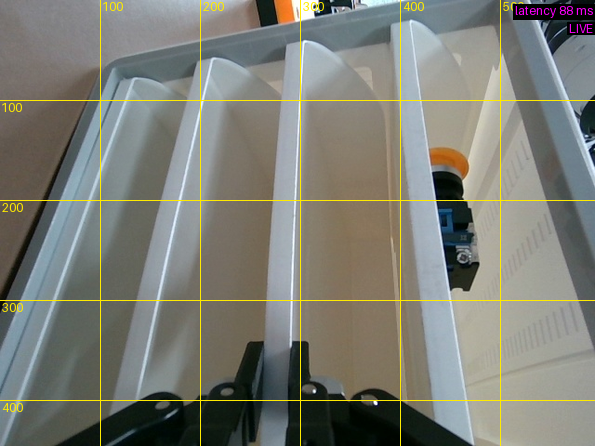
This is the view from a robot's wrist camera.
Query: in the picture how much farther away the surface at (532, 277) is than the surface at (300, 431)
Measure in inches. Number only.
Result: 4.8
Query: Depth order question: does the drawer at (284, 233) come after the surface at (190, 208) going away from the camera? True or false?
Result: false
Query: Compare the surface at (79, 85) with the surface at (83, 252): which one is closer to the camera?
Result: surface at (83, 252)
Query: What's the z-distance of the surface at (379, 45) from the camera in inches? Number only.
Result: 9.3
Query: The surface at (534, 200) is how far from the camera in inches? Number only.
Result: 7.9
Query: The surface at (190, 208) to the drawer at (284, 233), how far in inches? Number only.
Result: 2.5
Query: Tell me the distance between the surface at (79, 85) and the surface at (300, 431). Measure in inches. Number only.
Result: 10.4
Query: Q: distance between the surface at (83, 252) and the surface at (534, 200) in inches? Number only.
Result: 10.3
